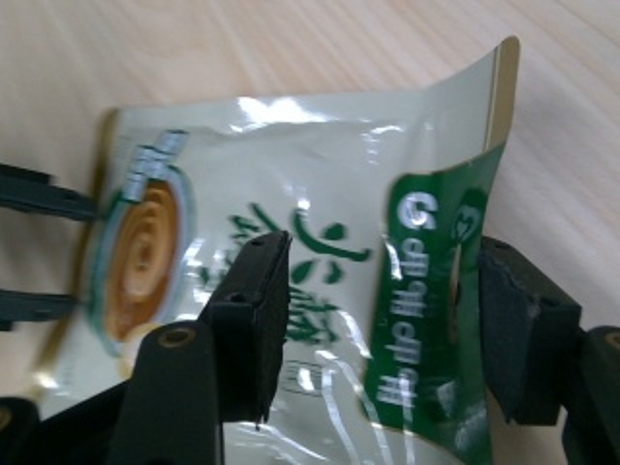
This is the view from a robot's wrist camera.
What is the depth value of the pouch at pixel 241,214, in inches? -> 5.9 inches
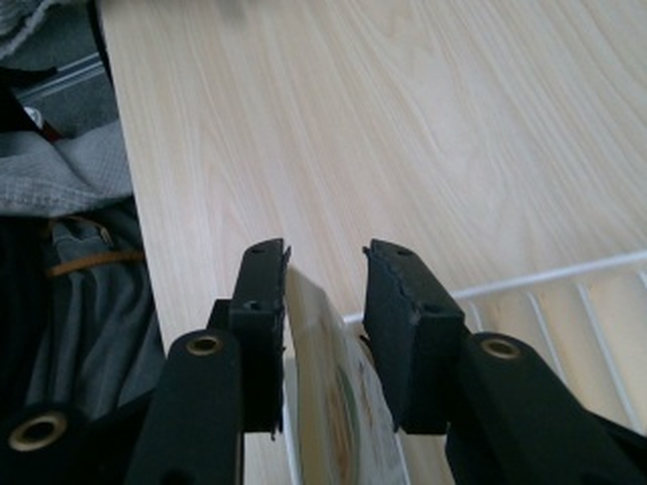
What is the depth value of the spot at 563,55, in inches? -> 12.9 inches
